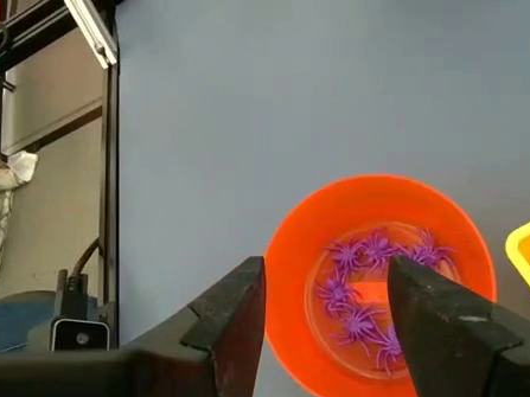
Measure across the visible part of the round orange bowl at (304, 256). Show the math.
Real size ≈ 11.9 cm
Edge pixels: (298, 383), (439, 192)
Size in the image = √((439 - 298)² + (383 - 192)²) = 237 px
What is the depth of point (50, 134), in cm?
212.9
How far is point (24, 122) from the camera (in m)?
2.292
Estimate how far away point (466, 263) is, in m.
0.198
